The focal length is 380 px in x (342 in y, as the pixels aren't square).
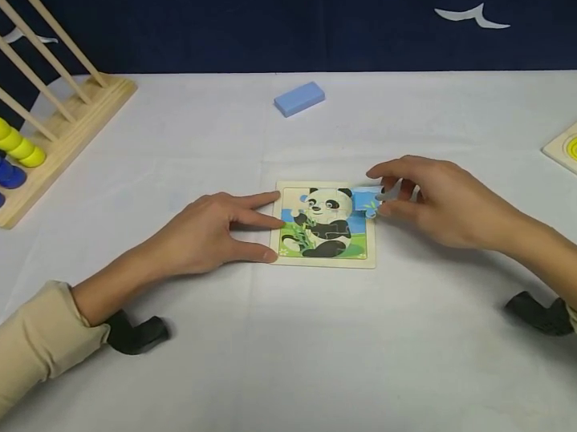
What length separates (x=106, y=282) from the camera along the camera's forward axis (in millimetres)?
308

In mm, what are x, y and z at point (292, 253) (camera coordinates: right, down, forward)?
(4, 43, 401)

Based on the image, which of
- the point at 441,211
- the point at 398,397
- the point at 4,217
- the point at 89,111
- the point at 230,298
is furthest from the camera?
the point at 89,111

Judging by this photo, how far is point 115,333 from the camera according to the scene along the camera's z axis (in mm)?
327

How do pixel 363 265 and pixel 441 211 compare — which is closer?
pixel 441 211

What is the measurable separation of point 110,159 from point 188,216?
191mm

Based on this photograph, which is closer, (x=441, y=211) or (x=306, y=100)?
(x=441, y=211)

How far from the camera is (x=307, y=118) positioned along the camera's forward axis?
18.92 inches

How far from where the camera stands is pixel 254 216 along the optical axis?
0.378 metres

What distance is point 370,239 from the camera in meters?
0.402

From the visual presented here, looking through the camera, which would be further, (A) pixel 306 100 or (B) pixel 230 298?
(A) pixel 306 100

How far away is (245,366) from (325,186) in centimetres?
22.0

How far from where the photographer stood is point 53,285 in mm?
295

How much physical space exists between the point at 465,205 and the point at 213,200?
217mm

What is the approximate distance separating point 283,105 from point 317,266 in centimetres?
23.5

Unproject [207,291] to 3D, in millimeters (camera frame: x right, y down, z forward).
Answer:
(-81, 83, 388)

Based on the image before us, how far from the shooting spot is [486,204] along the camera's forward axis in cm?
29.2

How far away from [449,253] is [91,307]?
1.071ft

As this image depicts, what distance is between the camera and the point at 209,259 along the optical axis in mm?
345

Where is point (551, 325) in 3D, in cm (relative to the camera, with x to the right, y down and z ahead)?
(21.1, 9.7, 31.6)

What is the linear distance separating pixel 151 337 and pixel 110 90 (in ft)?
1.223

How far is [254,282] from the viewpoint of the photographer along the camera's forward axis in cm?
39.3

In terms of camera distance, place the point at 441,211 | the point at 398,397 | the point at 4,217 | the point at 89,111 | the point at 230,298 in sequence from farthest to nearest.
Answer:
the point at 89,111
the point at 4,217
the point at 230,298
the point at 398,397
the point at 441,211
